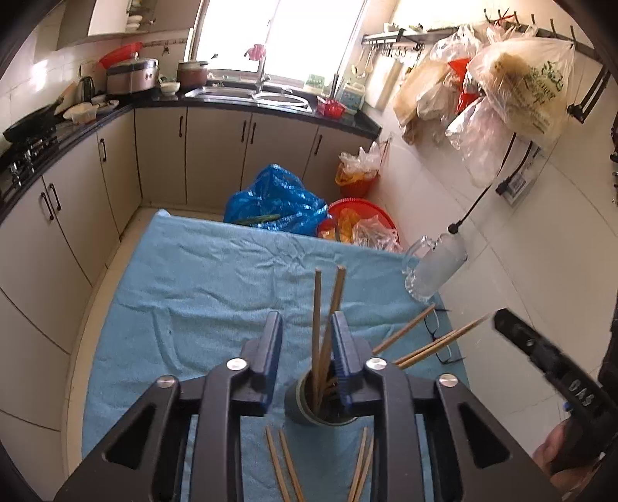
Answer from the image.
From where the picture was taken, the spot at <430, 232> is about 30 inches away.
Of the spot at <380, 120> and the spot at <459, 253>, the camera is closer to the spot at <459, 253>.
The distance between the camera and the spot at <328, 184> comes out to 56 inches.
From the spot at <430, 232> to the spot at <278, 88> it is 54 inches.
